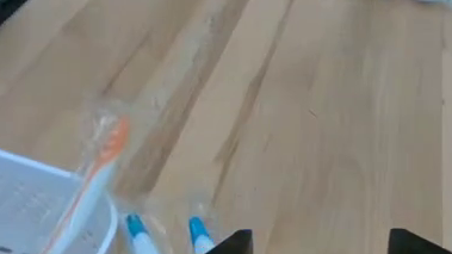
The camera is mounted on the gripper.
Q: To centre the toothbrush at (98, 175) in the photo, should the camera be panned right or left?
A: left
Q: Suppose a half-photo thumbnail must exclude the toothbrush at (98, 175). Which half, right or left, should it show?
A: right
